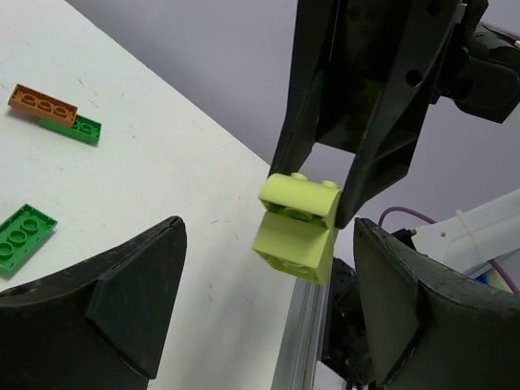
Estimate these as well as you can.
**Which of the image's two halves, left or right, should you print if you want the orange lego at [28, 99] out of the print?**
right

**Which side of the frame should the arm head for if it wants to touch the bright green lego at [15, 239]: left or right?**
left

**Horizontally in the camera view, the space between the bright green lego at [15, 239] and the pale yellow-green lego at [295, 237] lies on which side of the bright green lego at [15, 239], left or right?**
right

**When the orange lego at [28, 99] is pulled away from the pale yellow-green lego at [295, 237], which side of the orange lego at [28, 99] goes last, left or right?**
right

